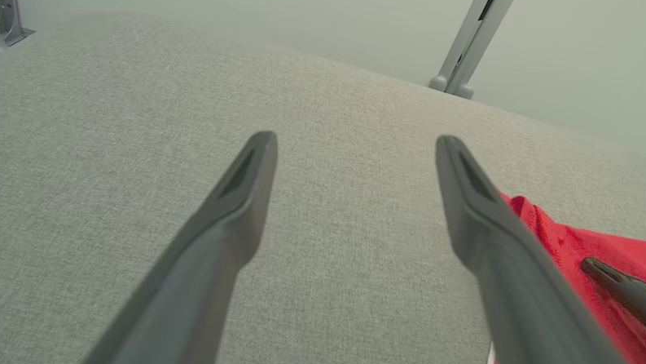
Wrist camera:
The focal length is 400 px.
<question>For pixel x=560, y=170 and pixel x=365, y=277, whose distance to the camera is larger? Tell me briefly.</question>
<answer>The farther one is pixel x=560, y=170.</answer>
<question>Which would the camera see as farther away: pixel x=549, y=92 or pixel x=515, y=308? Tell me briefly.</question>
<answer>pixel x=549, y=92</answer>
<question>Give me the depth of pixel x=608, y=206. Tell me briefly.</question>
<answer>Depth: 42.7 centimetres.</answer>
